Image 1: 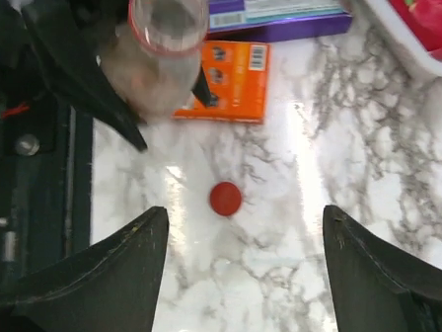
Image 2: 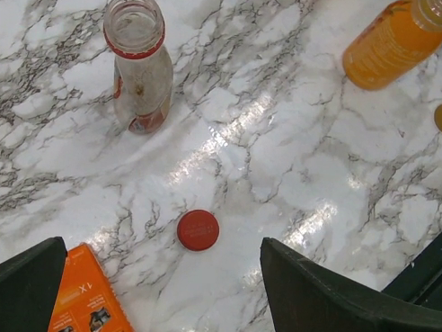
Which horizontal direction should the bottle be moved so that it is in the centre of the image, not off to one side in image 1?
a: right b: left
a
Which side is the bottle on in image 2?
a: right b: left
a
